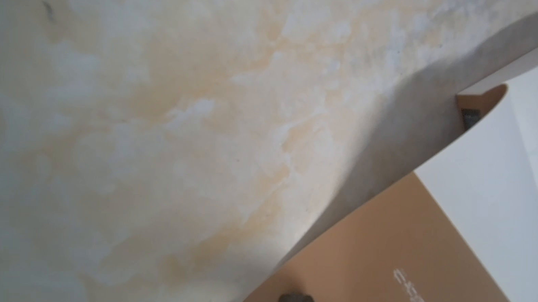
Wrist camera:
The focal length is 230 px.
how do i move the hand so it points straight at the cover at (x=378, y=255), left/right and up/down
(A) right: 3 cm, up: 2 cm
(B) left: 3 cm, up: 2 cm
(C) right: 3 cm, down: 2 cm
(D) left: 3 cm, down: 2 cm
Answer: (A)
what depth is the cover at (x=378, y=255) at
(A) 8 cm
(B) 5 cm
Answer: (A)
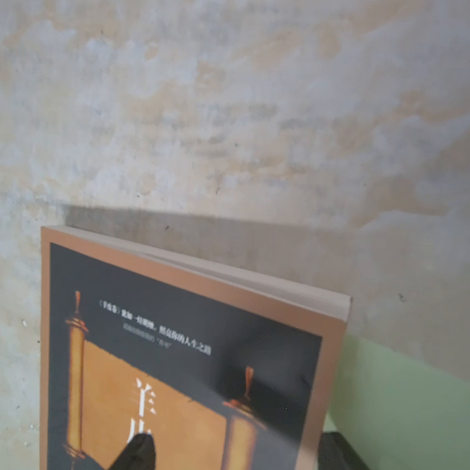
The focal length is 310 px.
what depth is the cover at (x=180, y=374) at
(A) 12 cm
(B) 8 cm
(C) 17 cm
(D) 26 cm
Answer: (A)
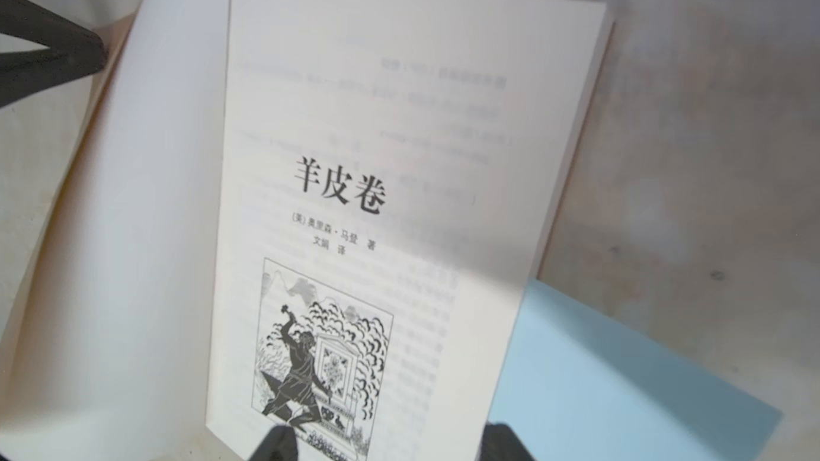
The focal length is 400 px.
what depth is the blue note at (x=625, y=411) at
(A) 105 cm
(B) 51 cm
(C) 25 cm
(D) 12 cm
Answer: (D)
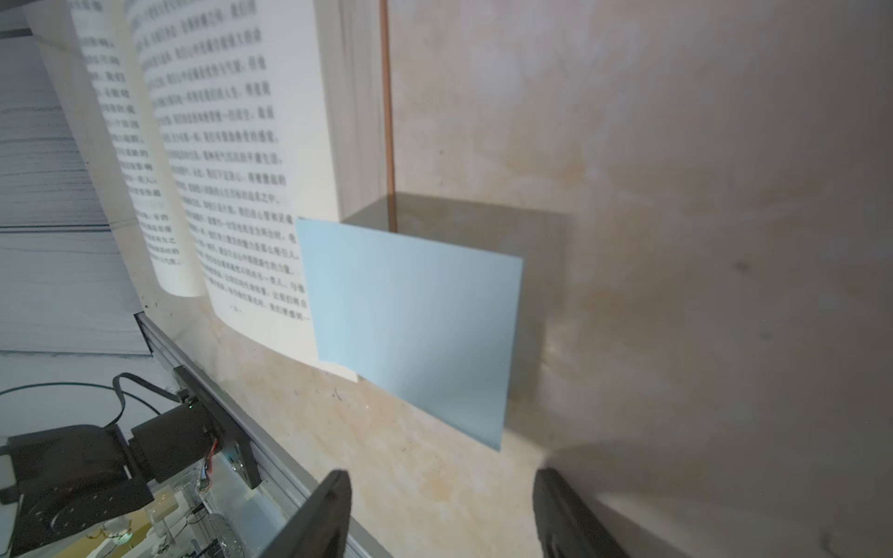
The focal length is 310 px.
what depth is the blue sticky note at (x=411, y=329) at
(A) 13 cm
(B) 21 cm
(C) 8 cm
(D) 5 cm
Answer: (C)
